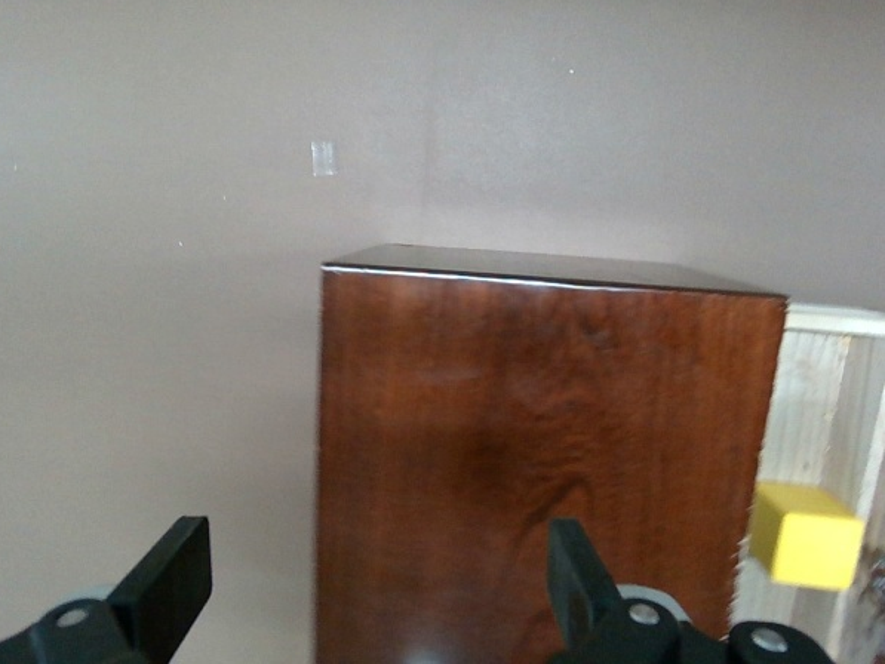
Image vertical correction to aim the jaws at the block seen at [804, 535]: down
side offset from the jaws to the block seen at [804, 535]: right 0.26 metres
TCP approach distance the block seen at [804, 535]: 0.19 metres
